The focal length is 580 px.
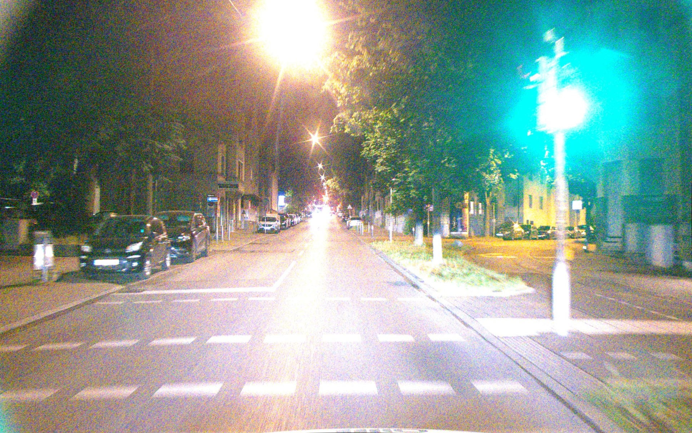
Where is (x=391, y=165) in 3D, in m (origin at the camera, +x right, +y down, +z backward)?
(1.77, -2.02, -25.73)

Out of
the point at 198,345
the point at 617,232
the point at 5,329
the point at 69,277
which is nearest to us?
the point at 198,345

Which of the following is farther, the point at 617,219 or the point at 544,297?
the point at 617,219

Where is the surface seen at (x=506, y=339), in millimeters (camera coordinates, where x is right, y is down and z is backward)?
(1918, 1489, -7196)

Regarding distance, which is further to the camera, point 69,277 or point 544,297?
point 69,277

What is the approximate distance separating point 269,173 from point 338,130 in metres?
60.9

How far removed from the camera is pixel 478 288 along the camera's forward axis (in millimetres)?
11079

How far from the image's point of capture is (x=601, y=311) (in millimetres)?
9164

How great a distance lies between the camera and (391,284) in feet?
42.8

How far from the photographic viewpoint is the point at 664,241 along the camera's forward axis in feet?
58.9

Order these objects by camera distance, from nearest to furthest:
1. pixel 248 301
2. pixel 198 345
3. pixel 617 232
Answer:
pixel 198 345, pixel 248 301, pixel 617 232

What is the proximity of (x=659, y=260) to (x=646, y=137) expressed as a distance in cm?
687

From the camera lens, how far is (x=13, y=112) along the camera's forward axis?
2141 centimetres

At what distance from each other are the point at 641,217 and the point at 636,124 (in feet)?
11.7

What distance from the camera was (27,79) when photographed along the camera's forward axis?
20.5 metres

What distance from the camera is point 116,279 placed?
1461cm

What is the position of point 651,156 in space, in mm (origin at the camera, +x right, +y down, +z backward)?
(11875, -2122, -23086)

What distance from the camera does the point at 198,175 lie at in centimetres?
4506

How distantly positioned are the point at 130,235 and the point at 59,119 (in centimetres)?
868

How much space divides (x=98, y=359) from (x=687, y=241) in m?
15.9

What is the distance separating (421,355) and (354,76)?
8585 millimetres

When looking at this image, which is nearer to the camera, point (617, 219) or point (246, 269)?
point (246, 269)

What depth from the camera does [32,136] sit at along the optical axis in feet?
72.0
